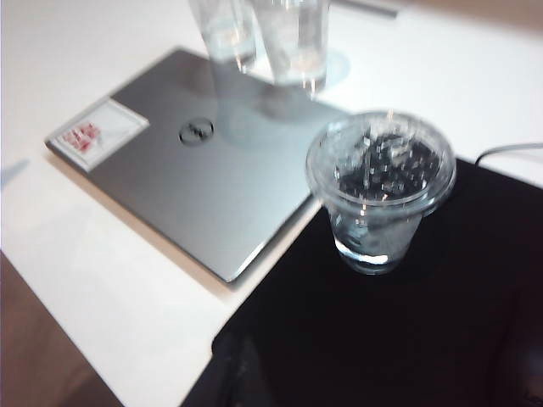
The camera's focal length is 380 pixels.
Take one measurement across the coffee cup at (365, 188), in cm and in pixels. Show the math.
Real size ≈ 10.2 cm
Endpoints: (333, 232), (417, 118)
Size in the image = √((417 − 333)² + (232 − 118)²) = 142 px
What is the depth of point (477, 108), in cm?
43.2
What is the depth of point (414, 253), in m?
0.329
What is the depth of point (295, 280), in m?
0.331
